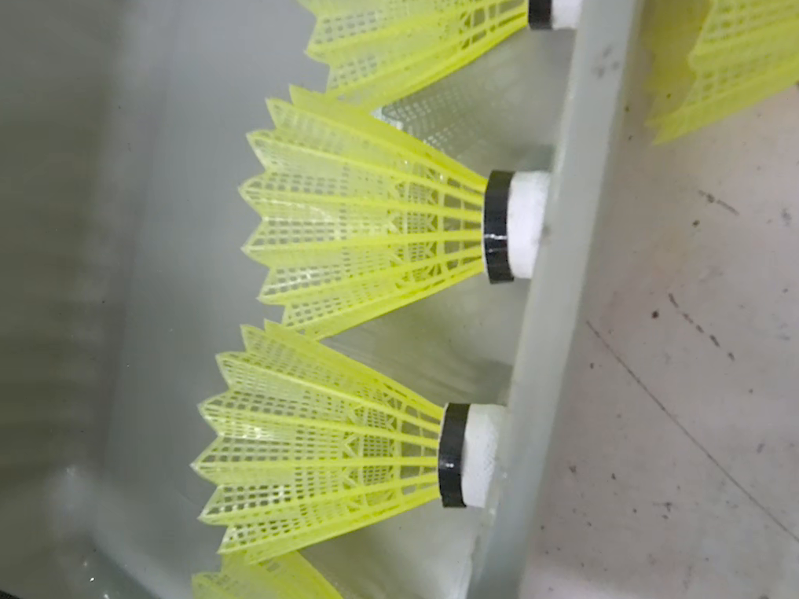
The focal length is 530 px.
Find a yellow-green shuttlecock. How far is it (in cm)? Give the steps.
Position in the image: (385, 223)
Edge pixels: (241, 190), (501, 280)
Apparent size = √((501 - 241)² + (280 - 190)²) = 275 px
Physical size ≈ 6.6 cm
Depth = focal length × physical size / apparent size = 530 × 6.6 / 275 = 12.7 cm
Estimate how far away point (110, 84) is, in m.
0.240
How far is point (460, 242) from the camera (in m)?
0.133
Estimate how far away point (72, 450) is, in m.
0.248
